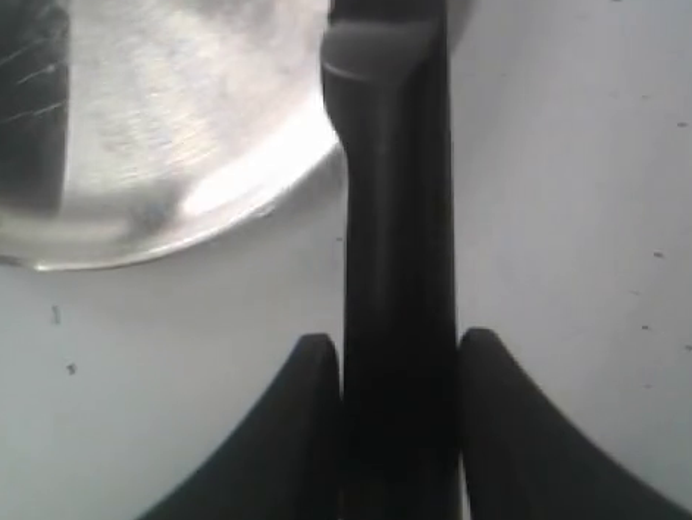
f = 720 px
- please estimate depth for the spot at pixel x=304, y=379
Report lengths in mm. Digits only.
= 102
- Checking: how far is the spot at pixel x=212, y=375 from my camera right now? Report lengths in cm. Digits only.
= 24.8
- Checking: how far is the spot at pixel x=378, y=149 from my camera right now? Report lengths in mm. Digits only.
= 108
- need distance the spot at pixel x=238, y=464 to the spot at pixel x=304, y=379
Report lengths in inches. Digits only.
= 0.8
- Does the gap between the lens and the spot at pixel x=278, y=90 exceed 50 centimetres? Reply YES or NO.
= NO
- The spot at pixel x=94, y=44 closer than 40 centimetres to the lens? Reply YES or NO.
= YES
